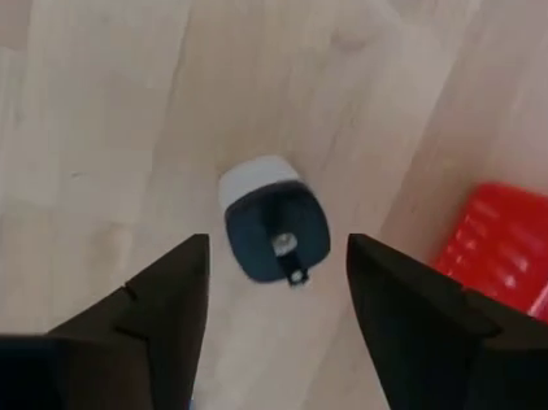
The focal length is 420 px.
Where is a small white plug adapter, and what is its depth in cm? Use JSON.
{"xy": [268, 223], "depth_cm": 11.5}
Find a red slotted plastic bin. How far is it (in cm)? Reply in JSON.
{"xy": [547, 266], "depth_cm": 11.5}
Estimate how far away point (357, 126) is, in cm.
14.9
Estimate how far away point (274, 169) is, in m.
0.14
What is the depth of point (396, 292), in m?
0.08
